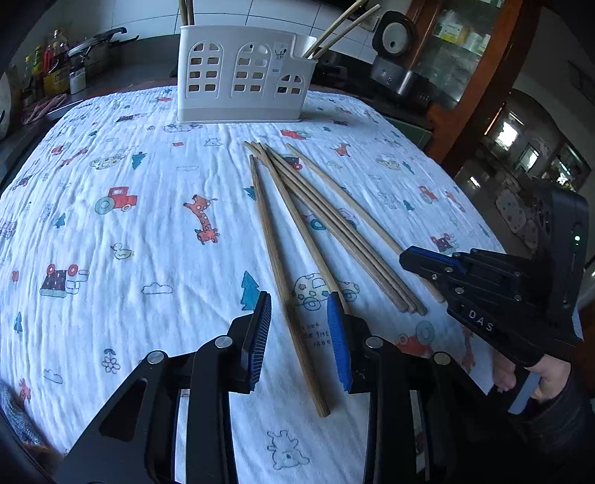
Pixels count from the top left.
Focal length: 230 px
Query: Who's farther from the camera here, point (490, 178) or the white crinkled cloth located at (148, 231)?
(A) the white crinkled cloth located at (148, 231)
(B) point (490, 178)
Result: B
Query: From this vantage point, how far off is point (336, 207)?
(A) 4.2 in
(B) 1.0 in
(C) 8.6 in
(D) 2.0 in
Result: C
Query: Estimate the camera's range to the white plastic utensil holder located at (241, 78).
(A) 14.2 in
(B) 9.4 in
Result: B
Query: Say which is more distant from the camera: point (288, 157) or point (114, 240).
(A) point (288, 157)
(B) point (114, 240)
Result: A
